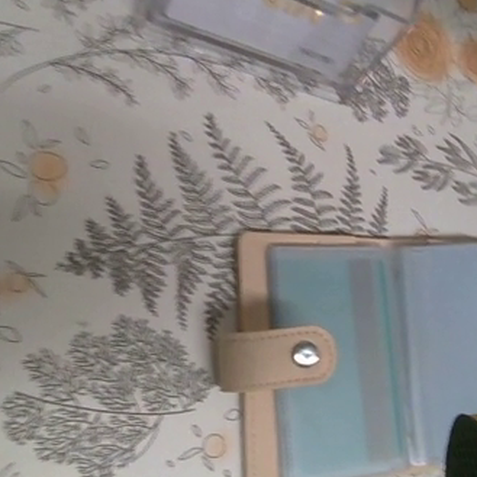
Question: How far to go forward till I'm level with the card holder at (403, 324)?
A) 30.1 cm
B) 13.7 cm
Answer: B) 13.7 cm

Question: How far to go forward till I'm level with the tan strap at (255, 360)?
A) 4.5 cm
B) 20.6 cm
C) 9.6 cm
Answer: C) 9.6 cm

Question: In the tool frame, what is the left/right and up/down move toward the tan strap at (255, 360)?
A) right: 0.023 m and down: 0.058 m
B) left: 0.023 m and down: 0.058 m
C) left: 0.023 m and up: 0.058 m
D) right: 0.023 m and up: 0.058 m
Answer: A) right: 0.023 m and down: 0.058 m

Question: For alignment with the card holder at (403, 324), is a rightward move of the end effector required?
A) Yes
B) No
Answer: A) Yes

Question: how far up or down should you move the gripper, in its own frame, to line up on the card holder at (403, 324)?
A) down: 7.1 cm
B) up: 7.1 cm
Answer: A) down: 7.1 cm

